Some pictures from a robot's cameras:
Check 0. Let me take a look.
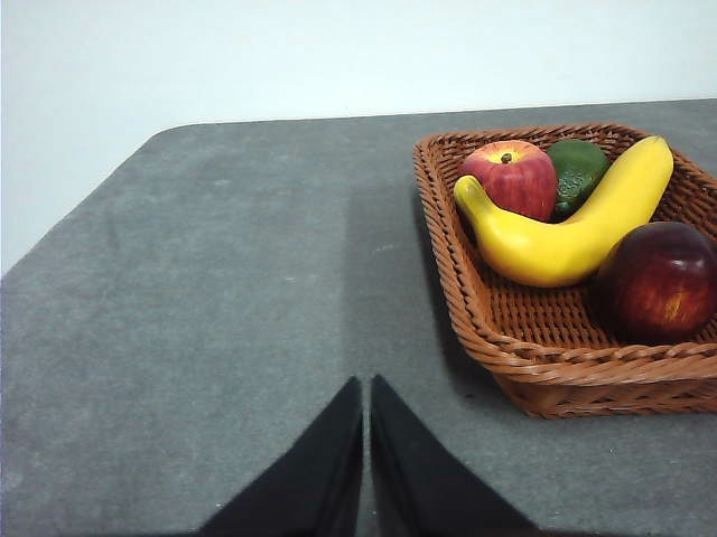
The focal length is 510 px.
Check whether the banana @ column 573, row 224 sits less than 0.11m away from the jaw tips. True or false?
false
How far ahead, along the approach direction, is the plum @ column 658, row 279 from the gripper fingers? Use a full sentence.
Projected onto the approach axis, the distance from the fingertips to the plum @ column 658, row 279 comes to 0.129m.
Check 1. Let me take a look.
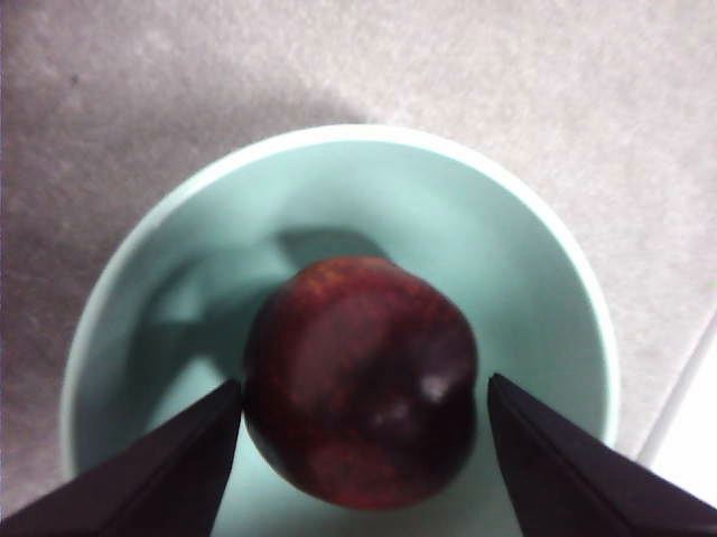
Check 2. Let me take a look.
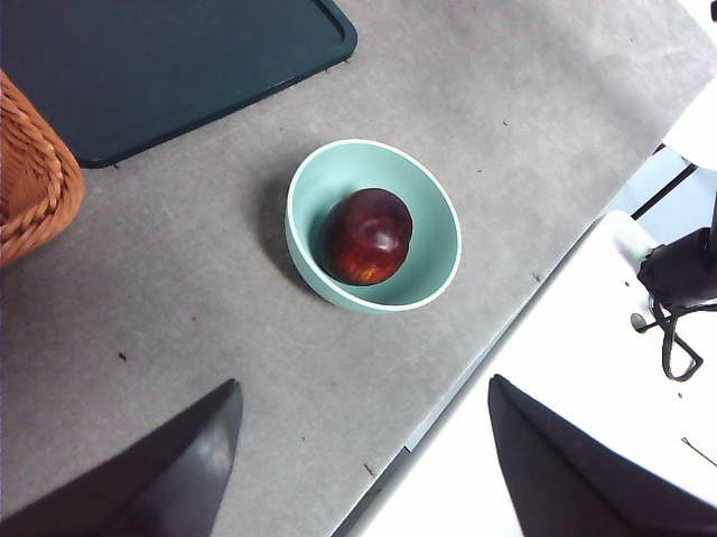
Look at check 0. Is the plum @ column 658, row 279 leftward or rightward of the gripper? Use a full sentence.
To bring the tool in line with the plum @ column 658, row 279, nudge it right.
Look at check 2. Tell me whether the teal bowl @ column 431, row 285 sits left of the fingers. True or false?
false
